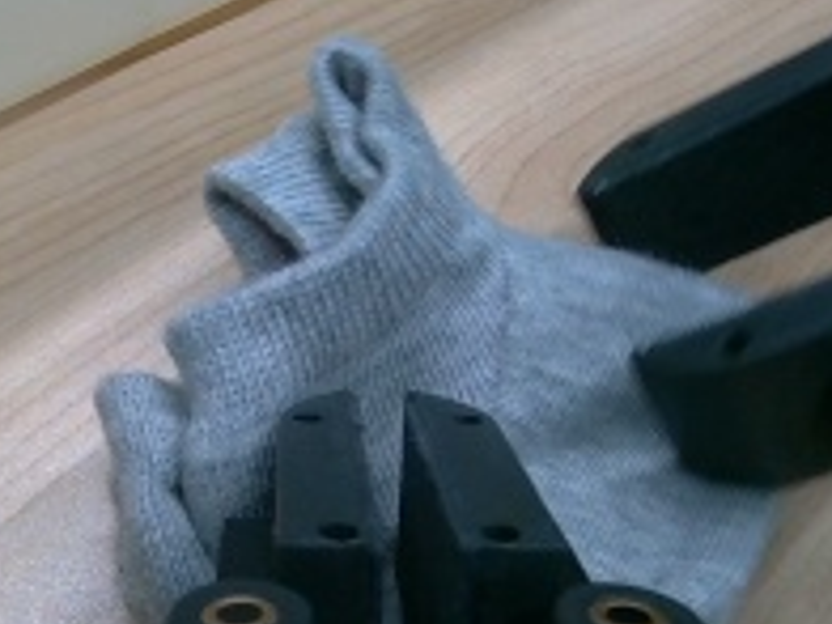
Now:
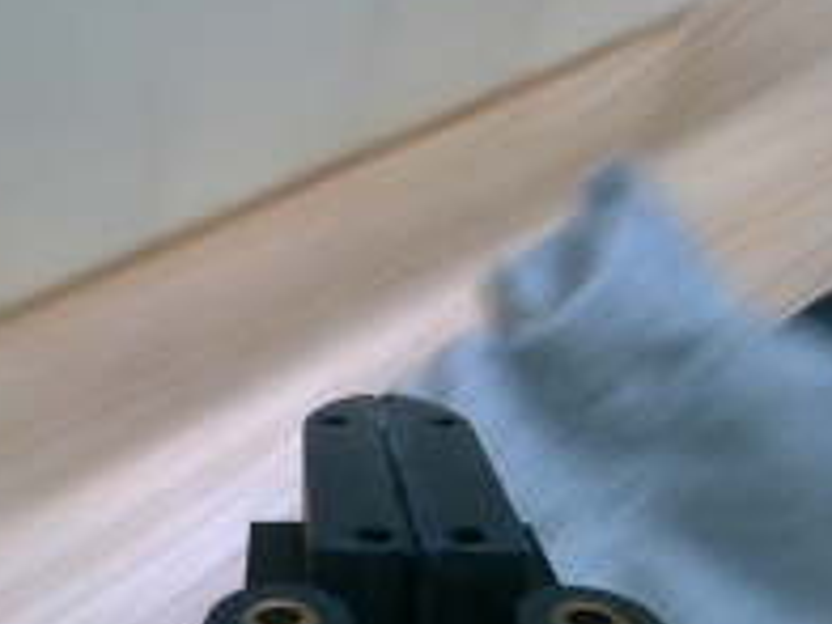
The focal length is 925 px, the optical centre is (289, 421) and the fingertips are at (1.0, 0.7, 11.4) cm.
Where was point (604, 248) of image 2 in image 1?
[369, 153]
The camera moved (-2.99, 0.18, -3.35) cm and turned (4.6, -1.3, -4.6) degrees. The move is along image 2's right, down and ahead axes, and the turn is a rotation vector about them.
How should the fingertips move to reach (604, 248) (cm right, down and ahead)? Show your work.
Same point in image 1: (369, 153)
Lens distortion: small
Corrected for the turn = (369, 153) rotated by (-4.6, 1.3, 4.6) degrees = (406, 239)
Parallax in x = 406 − 604 = -198 px
Pixels from centre = 406 − 289 = 117 px
Depth = (focal length × move right − pixels from centre × move ahead) / parallax = (925 × (-2.99) − 117 × (-3.35)) / (-198) = (-2765.75 − (-391.95)) / (-198) = -2373.8 / (-198) = 12.0 cm
Right of the camera = (x − centre x) × depth / focal length = (604 − 289) × 12.0 / 925 = 4.1 cm
Down from the camera = (y − centre y) × depth / focal length = (248 − 421) × 12.0 / 925 = -2.2 cm
Offset = (right, down, depth) − fingertips = (4.1, -2.2, 12.0) − (1.0, 0.7, 11.4) = (3.1, -2.9, 0.6) cm
Would closing now pinch that exact spot? no
